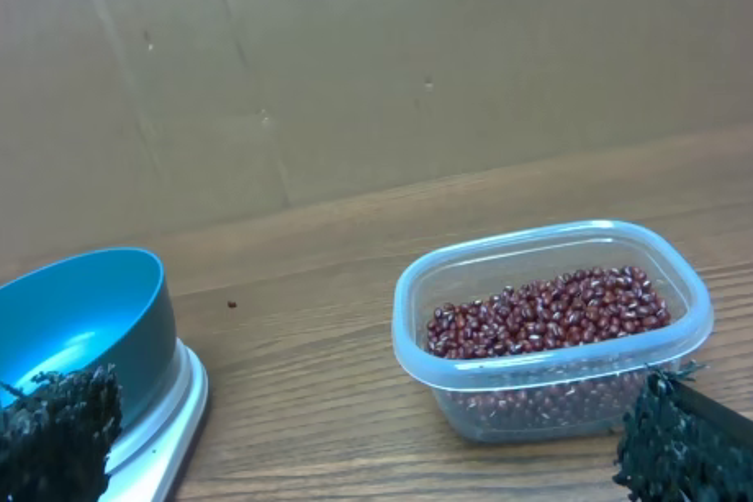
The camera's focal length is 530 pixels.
(1) Which of the image's two halves, left or right, should you print if you want the bowl located at (544, 394) out of the print?
Solution: left
(2) Imagine wiping the image blank with a sideways stroke beginning at the right border. Does the scale located at (151, 445) vanish ahead of the centre point?
Solution: no
